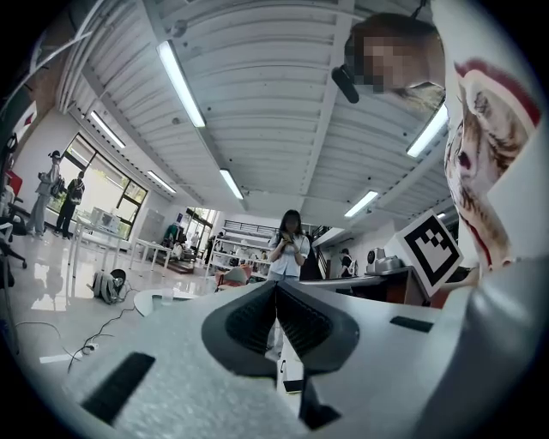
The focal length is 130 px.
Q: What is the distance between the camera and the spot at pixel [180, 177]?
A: About 3.43 m.
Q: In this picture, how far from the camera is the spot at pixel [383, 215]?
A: About 3.52 m.
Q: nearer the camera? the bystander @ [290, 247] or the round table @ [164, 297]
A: The round table.
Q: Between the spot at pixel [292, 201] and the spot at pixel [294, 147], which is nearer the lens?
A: The spot at pixel [294, 147].
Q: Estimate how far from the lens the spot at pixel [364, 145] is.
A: About 1.69 m.
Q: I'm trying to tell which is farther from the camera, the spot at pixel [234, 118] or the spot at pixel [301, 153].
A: The spot at pixel [301, 153].
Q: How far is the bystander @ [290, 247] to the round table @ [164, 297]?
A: About 1.25 m.
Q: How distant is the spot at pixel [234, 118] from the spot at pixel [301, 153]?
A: About 1.28 m.
